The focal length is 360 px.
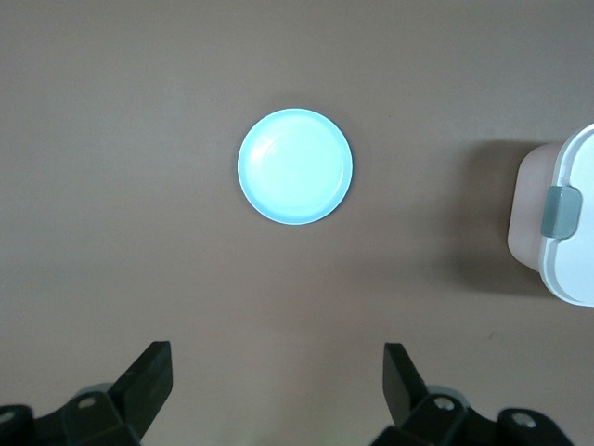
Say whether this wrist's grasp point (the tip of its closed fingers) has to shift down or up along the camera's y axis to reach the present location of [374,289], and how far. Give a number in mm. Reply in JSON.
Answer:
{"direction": "down", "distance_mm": 46}

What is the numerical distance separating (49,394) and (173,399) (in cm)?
23.6

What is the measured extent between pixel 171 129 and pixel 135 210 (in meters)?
0.152

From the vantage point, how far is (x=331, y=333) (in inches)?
25.14

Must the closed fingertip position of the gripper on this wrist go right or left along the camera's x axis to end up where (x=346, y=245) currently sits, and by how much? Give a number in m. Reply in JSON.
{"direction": "right", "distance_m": 0.090}

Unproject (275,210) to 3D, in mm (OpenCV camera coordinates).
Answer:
(-41, -28, 602)

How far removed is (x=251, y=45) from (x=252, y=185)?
0.734ft

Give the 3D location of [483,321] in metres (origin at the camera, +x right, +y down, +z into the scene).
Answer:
(0.321, 0.166, 0.627)

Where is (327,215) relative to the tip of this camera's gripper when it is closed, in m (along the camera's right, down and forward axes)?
(0.056, -0.082, 0.445)

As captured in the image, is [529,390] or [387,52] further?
[529,390]

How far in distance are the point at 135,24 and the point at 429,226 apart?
582 mm

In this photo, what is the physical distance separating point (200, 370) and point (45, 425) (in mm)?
602

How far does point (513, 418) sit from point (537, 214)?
491 mm

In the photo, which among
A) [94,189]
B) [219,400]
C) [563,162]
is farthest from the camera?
[219,400]

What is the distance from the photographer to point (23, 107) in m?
0.599

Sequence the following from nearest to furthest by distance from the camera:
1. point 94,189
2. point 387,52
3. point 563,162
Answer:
point 563,162
point 387,52
point 94,189

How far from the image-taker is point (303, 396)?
0.658 meters

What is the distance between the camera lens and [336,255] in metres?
0.618

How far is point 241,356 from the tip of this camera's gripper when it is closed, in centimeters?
52.4

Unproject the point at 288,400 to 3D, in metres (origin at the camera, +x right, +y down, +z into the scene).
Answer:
(-0.022, 0.318, 0.660)

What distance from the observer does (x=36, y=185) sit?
61.7 centimetres

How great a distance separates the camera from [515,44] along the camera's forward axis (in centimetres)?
56.1

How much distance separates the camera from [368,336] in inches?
25.09

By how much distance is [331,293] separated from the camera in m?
0.628

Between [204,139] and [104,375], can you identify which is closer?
[204,139]

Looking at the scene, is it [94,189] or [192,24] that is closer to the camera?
[192,24]

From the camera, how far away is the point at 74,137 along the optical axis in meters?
0.603
